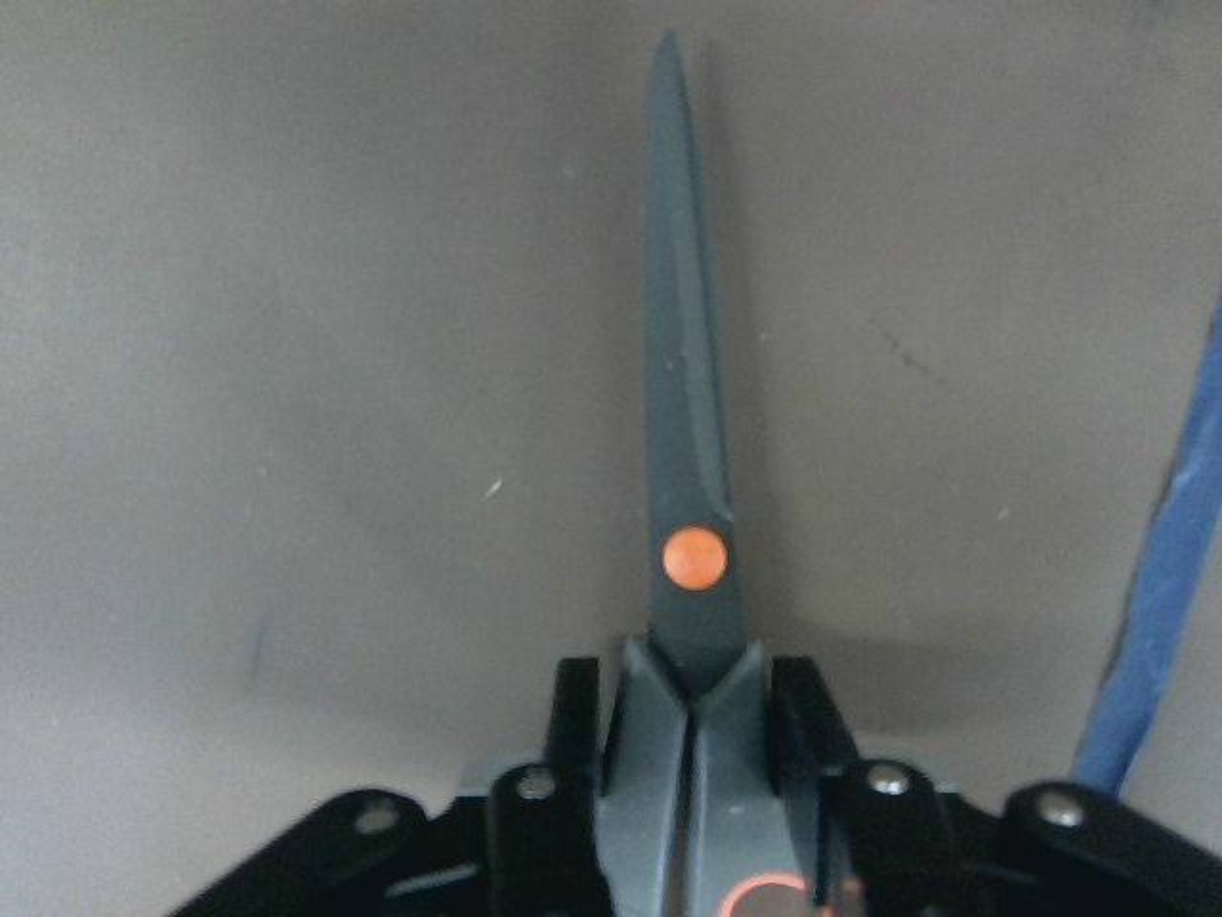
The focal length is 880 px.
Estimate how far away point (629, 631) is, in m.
0.162
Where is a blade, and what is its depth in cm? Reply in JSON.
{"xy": [697, 625], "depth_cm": 14.4}
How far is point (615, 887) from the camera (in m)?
0.143
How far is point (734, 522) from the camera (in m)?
0.143
